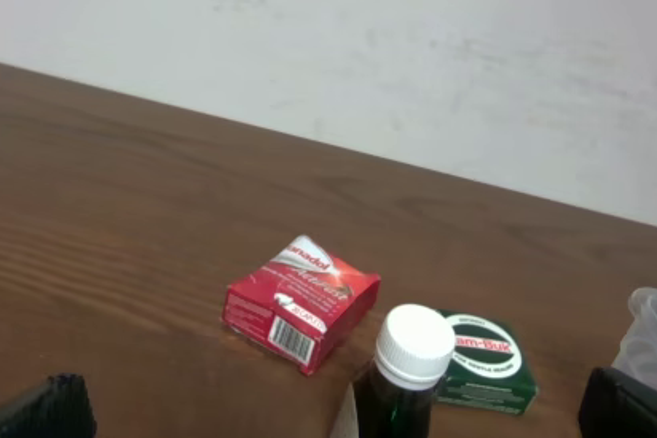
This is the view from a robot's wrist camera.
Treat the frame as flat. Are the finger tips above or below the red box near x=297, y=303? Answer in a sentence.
In the frame, the finger tips are below the red box near x=297, y=303.
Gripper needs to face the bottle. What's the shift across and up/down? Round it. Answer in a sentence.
Along its own axes, the gripper should go toward the bottle by 0.02 meters right and 0.10 meters down.
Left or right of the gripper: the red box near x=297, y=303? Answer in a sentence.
Aligning the TCP with the red box requires a shift to the left.
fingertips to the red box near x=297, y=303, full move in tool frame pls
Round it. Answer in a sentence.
Move the gripper 0.02 meters left, 0.12 meters down and 0.19 meters forward.
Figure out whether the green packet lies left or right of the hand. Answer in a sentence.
To line up with the green packet, the gripper must shift right.
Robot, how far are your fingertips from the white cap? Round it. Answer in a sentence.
Measured from the fingertips, the white cap is 0.12 meters away.
